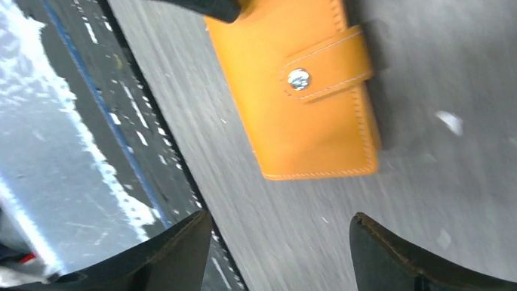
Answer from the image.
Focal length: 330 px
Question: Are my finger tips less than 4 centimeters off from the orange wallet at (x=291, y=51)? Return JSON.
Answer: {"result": false}

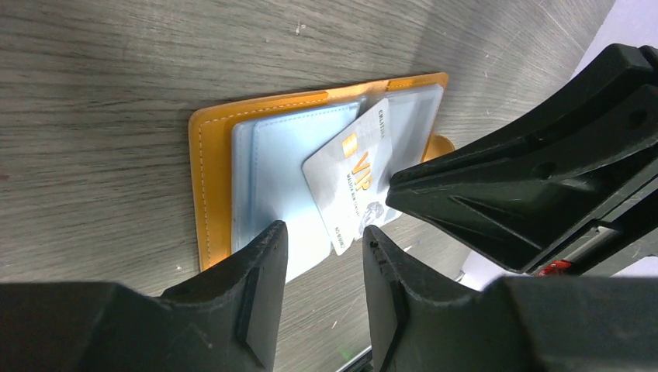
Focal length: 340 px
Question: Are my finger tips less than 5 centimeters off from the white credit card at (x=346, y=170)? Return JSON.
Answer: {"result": true}

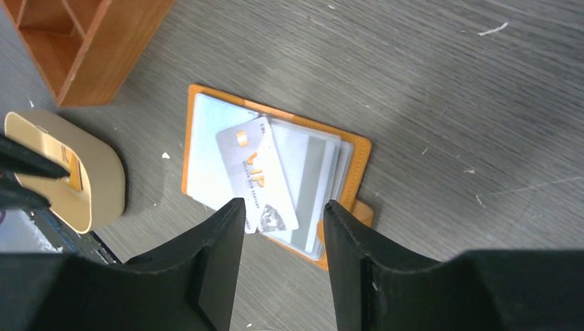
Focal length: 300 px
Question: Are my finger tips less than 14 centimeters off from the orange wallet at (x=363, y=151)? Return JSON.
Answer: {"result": true}

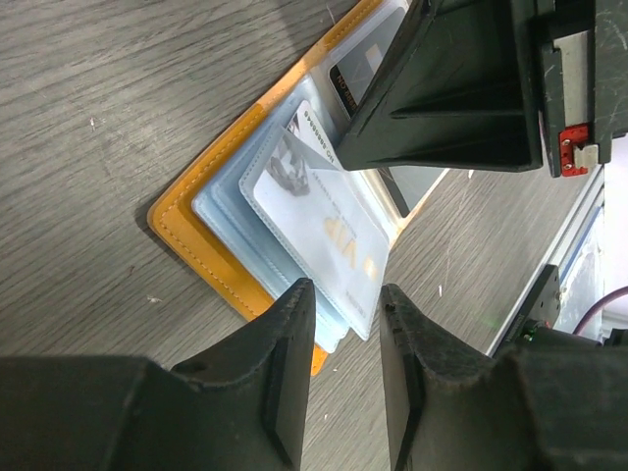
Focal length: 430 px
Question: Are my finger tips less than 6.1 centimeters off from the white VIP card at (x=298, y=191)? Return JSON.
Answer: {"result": true}

